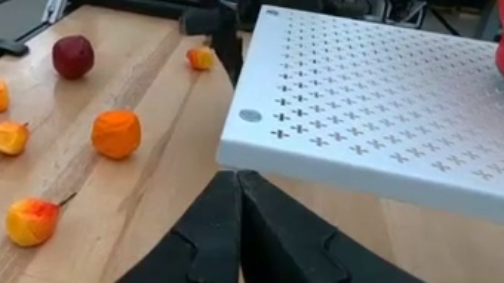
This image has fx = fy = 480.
### If your eyes travel down the frame, which of the dark-red ball or the small orange fruit near column 117, row 132 is the final one they meet?
The small orange fruit.

### Moving the dark-red ball which way, right or left, would make it more off-centre in the picture?
Left.

### With a dark bar growing down from the image's top, would the dark-red ball stay uncovered longer than the small orange fruit near column 117, row 132?
No.

### If the camera were level and pointing due north, would the dark-red ball be toward the west or east?
West.

### With col = 1 - int(2 * x / width), which index would the small orange fruit near column 117, row 132 get, column 0 or column 1?
Column 1.

